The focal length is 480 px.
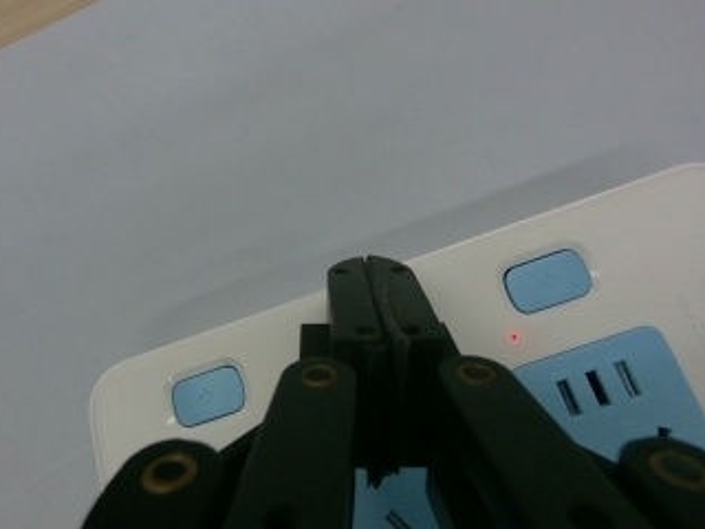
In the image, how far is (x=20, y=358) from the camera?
15.3 centimetres

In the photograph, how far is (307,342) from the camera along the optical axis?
0.088 m

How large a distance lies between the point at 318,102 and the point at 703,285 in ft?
0.395

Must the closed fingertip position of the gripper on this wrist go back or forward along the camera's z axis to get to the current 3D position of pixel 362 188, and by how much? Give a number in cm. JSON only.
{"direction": "forward", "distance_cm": 4.0}

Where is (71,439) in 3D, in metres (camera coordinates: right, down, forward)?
(-0.088, 0.055, 0.144)

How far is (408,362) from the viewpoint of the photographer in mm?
76

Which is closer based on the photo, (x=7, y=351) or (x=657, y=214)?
(x=657, y=214)

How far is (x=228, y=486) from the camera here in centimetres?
5.7

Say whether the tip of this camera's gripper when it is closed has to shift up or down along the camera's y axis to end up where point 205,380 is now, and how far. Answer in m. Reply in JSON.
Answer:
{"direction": "down", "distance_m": 0.021}

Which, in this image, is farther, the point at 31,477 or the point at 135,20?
the point at 135,20

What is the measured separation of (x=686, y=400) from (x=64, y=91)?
0.712 feet

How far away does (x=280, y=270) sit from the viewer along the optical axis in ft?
0.492

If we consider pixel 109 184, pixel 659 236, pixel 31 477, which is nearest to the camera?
pixel 659 236

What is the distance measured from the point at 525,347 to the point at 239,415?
0.067 m

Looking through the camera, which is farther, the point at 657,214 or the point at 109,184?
the point at 109,184

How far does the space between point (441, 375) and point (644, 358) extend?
5.9cm

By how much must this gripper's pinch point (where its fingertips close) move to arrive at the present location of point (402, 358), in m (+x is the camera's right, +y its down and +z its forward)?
(0.004, 0.007, -0.037)

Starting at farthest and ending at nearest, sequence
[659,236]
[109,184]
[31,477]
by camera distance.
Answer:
[109,184], [31,477], [659,236]

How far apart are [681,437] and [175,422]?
4.34 inches

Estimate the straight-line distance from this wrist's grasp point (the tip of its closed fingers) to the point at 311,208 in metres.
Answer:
0.050

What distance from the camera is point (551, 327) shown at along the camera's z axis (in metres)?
0.108

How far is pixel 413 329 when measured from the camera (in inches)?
3.15

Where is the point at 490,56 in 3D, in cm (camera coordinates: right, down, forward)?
(4.5, -6.9, 16.0)

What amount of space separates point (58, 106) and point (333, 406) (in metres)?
0.176

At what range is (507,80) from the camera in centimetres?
15.7

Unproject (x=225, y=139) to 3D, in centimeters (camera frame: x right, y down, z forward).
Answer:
(-4.4, -4.3, 16.4)

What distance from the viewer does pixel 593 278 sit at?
109 millimetres
